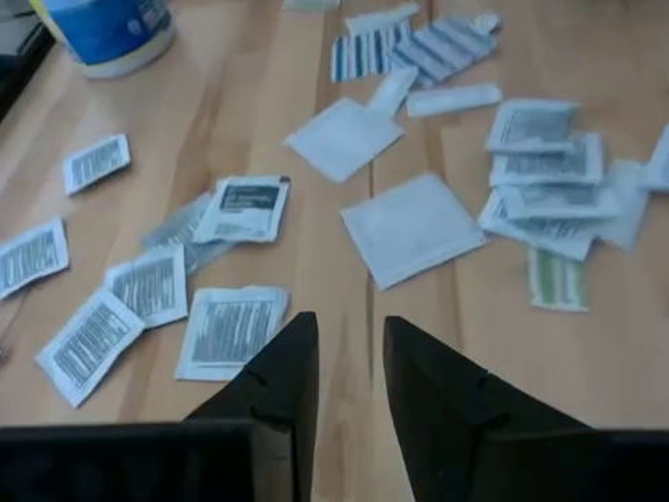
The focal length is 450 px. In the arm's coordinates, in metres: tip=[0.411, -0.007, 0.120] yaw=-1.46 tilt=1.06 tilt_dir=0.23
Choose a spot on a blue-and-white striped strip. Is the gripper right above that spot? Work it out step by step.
Blue-and-white striped strip: at (360, 53)
Spot straight below the gripper: (392, 461)
Gap right in the picture ~ 0.011 m (measured parallel to the ground, though from here the point appears left of the landing spot)
Gap up in the picture ~ 0.298 m
Picture right, in the arm's axes = (cos(yaw), sin(yaw)) = (cos(-1.46), sin(-1.46)) = (0.111, -0.994)
Picture up, in the arm's axes = (-sin(yaw), cos(yaw)) = (0.994, 0.111)
Move = gap right * picture right + gap up * picture up = 0.011 * (0.111, -0.994) + 0.298 * (0.994, 0.111) = (0.297, 0.022) m
Goal = tip + move = (0.411, -0.007) + (0.297, 0.022) = (0.708, 0.015) m
Length of the move = sqrt(0.297**2 + 0.022**2) = 0.298 m
Lined up (within 0.02 m)? 0.298 >= 0.02, so no
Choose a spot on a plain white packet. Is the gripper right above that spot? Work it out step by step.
Plain white packet: at (413, 229)
Spot straight below the gripper: (392, 461)
Gap right in the picture ~ 0.025 m
Gap up in the picture ~ 0.119 m
Picture right, in the arm's axes = (cos(yaw), sin(yaw)) = (cos(-1.46), sin(-1.46)) = (0.111, -0.994)
Picture up, in the arm's axes = (-sin(yaw), cos(yaw)) = (0.994, 0.111)
Move = gap right * picture right + gap up * picture up = 0.025 * (0.111, -0.994) + 0.119 * (0.994, 0.111) = (0.121, -0.012) m
Goal = tip + move = (0.411, -0.007) + (0.121, -0.012) = (0.532, -0.019) m
Length of the move = sqrt(0.121**2 + (-0.012)**2) = 0.122 m
Lined up (within 0.02 m)? 0.122 >= 0.02, so no
